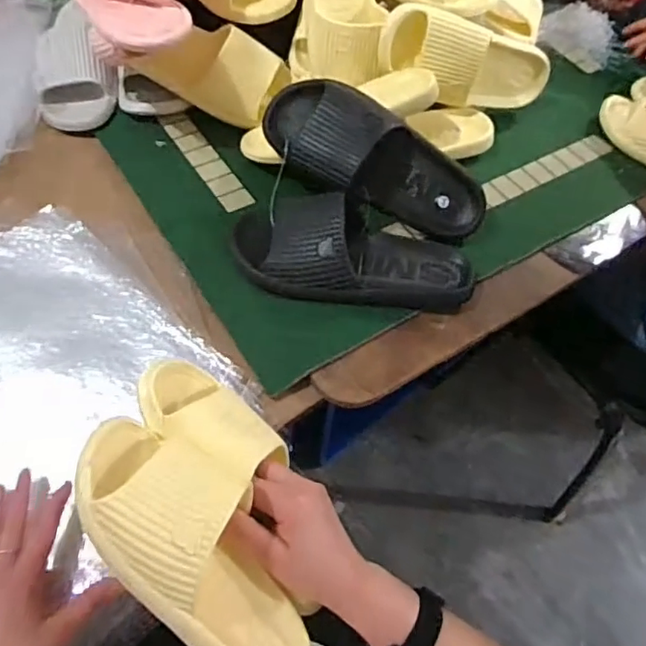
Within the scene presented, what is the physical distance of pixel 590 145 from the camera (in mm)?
874

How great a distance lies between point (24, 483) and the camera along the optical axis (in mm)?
507

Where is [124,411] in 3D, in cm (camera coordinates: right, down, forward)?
(-19.2, 8.5, 55.6)

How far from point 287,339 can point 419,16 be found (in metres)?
0.459

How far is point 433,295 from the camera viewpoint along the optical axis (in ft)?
2.160

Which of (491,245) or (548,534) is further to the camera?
(548,534)

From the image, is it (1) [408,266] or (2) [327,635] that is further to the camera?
(1) [408,266]

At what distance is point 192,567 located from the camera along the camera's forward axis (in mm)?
383

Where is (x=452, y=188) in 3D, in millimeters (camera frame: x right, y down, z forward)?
(157, -164, 701)

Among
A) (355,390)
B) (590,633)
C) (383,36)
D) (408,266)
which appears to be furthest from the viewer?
(590,633)

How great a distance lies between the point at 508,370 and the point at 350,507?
46.9cm

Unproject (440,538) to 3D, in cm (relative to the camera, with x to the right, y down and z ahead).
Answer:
(25.3, 46.3, 123.5)

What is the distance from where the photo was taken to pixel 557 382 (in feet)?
4.250

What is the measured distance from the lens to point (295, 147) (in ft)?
2.224

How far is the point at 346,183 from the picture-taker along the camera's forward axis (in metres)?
0.643

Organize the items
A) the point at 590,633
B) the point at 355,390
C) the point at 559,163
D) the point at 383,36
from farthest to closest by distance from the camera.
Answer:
1. the point at 590,633
2. the point at 559,163
3. the point at 383,36
4. the point at 355,390

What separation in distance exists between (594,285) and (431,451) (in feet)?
1.760

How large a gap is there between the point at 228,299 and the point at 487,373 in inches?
32.44

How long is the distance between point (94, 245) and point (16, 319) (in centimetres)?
12.0

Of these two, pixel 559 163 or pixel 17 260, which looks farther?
pixel 559 163

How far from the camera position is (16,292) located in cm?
62.7

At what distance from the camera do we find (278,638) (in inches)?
17.42

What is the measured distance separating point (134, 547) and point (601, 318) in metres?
0.823
